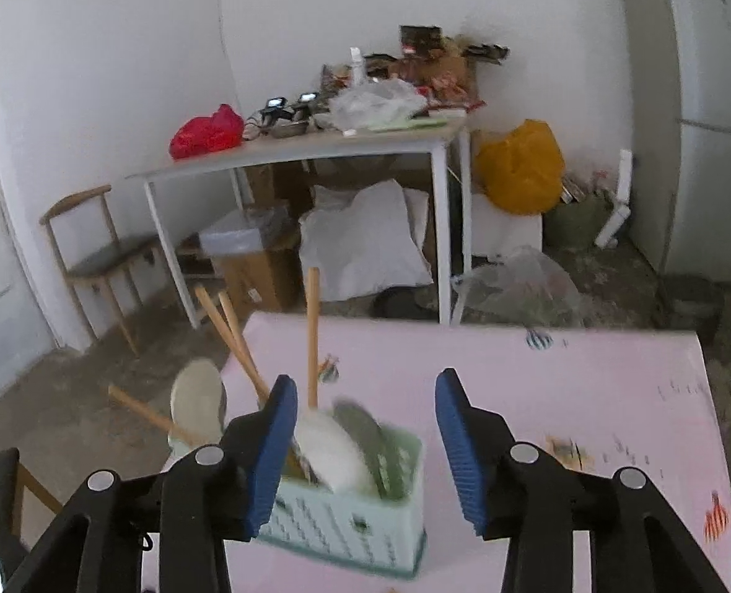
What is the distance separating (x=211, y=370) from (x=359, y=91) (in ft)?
3.040

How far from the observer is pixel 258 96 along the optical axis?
7.271ft

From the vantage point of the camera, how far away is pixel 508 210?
5.187 feet

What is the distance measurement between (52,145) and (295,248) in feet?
4.204

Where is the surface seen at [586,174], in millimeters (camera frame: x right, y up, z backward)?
(1182, 648, -1715)

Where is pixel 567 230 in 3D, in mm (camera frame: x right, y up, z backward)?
(982, 316, -1646)

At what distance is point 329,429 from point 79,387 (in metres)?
1.567

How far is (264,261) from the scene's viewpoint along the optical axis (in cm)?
141.5

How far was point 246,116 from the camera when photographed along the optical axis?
2.315 meters

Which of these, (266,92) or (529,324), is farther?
(266,92)

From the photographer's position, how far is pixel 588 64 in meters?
1.473

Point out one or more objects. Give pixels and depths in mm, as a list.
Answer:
- utensil holder (361, 525): 217 mm

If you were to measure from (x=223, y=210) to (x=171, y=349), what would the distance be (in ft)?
3.959

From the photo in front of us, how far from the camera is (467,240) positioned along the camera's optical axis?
1487mm

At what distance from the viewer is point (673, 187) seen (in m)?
1.192

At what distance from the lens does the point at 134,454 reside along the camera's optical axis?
3.068 ft

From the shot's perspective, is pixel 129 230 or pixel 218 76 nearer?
pixel 129 230

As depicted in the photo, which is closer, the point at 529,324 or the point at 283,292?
the point at 529,324
